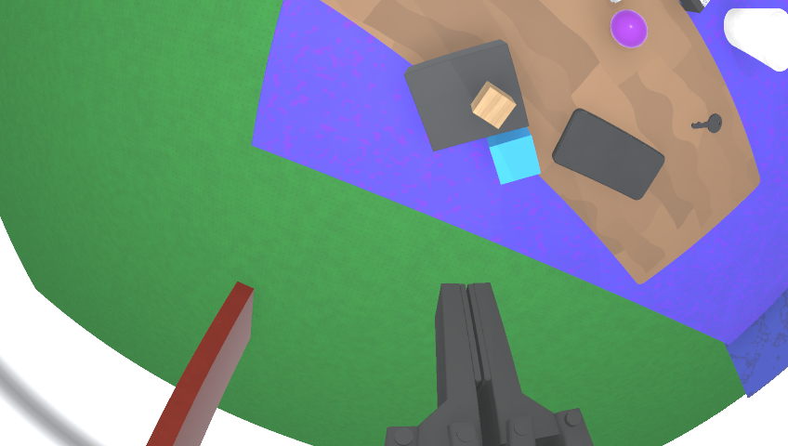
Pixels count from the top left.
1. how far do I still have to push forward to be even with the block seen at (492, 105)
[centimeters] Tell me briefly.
21.8 centimeters ahead.
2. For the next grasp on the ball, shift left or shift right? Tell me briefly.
Right!
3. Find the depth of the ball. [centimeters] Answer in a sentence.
It's roughly 24.9 centimeters from the lens.
